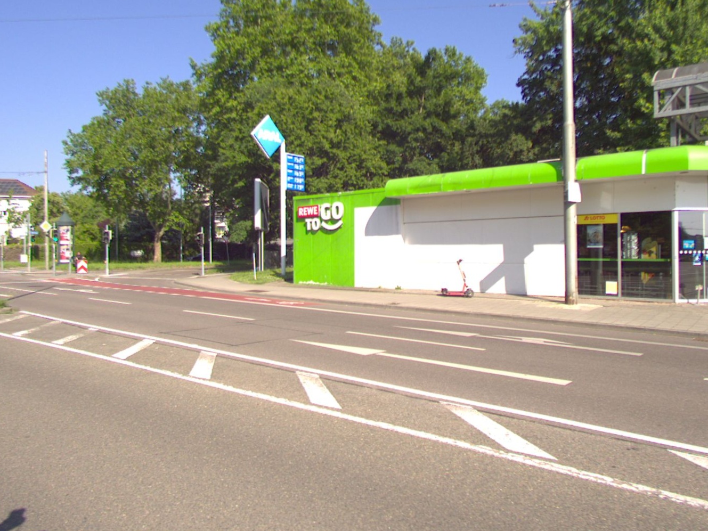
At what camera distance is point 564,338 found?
9866mm

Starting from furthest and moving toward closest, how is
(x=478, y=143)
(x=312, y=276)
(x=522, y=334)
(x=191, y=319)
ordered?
(x=478, y=143) > (x=312, y=276) > (x=191, y=319) > (x=522, y=334)

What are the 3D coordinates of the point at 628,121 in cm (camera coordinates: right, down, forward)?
(1444, -737, 2740)

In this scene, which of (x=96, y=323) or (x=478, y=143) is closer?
(x=96, y=323)

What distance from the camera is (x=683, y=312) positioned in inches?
504

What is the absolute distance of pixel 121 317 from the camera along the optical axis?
41.9ft

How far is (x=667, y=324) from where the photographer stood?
37.2 feet

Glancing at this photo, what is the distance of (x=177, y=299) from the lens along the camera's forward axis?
18.9 meters

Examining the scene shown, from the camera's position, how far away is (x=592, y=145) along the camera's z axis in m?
33.3

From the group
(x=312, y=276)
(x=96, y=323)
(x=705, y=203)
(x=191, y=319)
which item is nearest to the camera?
(x=96, y=323)

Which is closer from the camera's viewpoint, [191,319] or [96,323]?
[96,323]

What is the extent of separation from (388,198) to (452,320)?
25.7ft

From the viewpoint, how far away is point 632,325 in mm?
11539

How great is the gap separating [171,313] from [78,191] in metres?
49.5

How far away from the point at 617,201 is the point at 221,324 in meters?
11.2

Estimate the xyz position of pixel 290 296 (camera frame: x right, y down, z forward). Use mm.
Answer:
(-2280, 1075, 19169)

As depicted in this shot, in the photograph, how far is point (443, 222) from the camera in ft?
60.9

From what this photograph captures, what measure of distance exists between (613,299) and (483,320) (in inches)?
177

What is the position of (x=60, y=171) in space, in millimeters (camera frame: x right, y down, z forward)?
(-27952, -8754, 50796)

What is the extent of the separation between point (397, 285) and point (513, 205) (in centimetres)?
518

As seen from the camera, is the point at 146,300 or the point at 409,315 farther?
the point at 146,300

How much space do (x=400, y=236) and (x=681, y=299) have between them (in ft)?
29.9

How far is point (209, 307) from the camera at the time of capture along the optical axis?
50.8ft
